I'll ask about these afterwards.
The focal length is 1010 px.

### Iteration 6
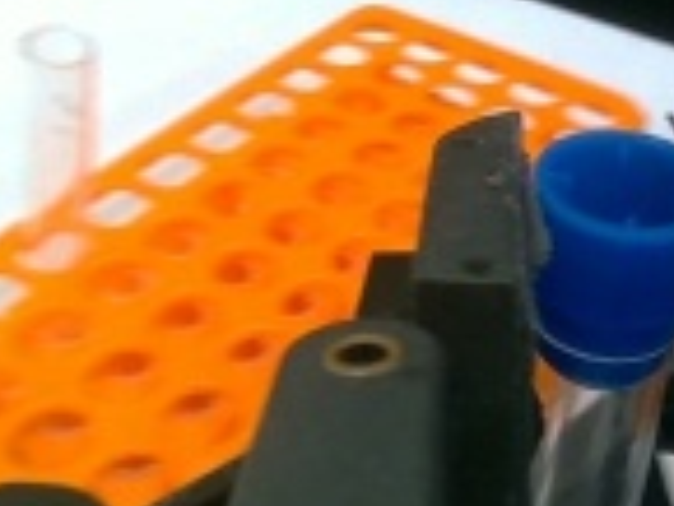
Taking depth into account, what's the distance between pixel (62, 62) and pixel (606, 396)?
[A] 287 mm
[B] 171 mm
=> [B] 171 mm
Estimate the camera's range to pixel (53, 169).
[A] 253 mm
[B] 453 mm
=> [A] 253 mm
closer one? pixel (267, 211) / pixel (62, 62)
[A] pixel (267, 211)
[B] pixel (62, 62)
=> [B] pixel (62, 62)

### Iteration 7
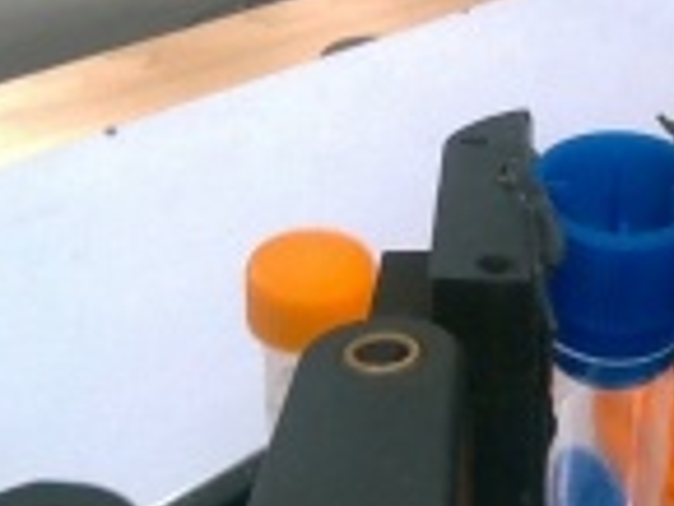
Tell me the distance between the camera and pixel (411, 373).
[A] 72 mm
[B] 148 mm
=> [A] 72 mm
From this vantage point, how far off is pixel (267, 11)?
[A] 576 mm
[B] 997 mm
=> [A] 576 mm

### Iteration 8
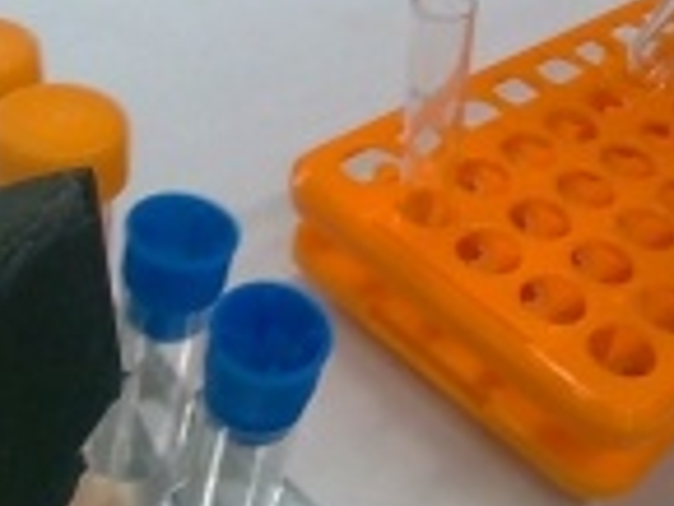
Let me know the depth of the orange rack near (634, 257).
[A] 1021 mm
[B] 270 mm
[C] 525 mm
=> [B] 270 mm
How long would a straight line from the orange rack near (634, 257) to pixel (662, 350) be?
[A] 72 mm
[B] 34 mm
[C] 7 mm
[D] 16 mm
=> [B] 34 mm
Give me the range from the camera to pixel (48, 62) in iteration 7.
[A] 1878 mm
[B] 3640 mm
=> [A] 1878 mm
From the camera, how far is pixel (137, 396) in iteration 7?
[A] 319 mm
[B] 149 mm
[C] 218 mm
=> [A] 319 mm

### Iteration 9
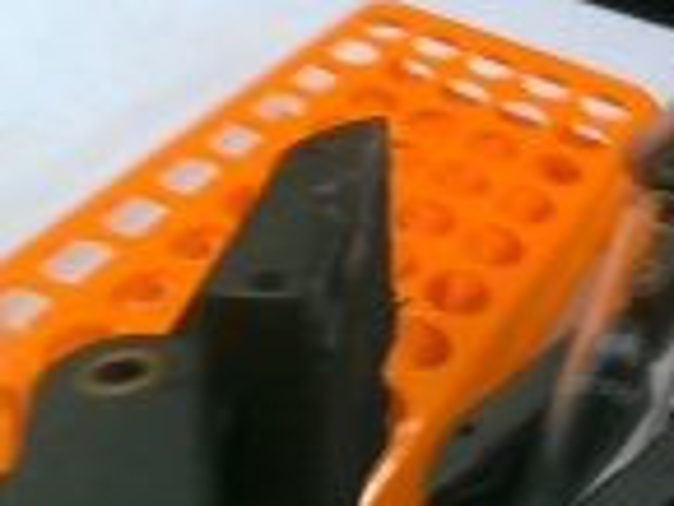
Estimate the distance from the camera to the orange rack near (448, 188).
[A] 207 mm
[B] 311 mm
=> [B] 311 mm
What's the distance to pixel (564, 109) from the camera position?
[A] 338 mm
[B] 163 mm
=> [A] 338 mm

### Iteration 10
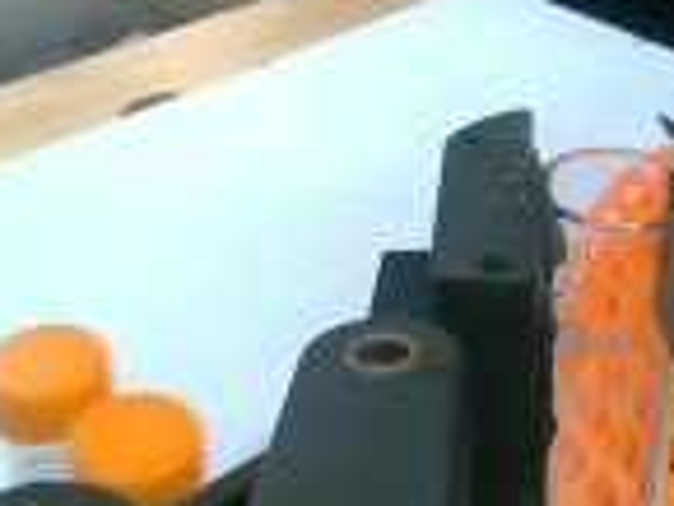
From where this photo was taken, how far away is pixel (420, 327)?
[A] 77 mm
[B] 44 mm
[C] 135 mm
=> [A] 77 mm
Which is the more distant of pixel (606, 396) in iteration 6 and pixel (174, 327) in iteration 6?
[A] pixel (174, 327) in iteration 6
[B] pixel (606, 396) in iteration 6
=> [A] pixel (174, 327) in iteration 6
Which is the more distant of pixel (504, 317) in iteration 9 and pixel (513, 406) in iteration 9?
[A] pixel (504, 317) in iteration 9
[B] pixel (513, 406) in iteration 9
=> [A] pixel (504, 317) in iteration 9
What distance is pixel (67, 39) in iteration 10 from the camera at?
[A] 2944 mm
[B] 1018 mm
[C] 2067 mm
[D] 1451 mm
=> [C] 2067 mm
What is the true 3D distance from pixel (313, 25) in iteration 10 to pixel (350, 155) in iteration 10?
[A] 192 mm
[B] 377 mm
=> [A] 192 mm
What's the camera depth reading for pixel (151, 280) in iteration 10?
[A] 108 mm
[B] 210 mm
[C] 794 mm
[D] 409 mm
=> [D] 409 mm
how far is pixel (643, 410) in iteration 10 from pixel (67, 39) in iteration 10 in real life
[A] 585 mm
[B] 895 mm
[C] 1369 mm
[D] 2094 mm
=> [D] 2094 mm
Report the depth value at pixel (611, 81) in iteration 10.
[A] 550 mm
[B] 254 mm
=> [A] 550 mm
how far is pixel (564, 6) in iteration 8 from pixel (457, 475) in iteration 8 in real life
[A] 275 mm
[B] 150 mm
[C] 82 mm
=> [A] 275 mm
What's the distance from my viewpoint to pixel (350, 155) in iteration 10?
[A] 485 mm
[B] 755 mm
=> [A] 485 mm
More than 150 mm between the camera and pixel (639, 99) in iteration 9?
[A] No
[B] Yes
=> [B] Yes
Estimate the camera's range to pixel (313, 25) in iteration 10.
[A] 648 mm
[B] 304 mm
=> [A] 648 mm
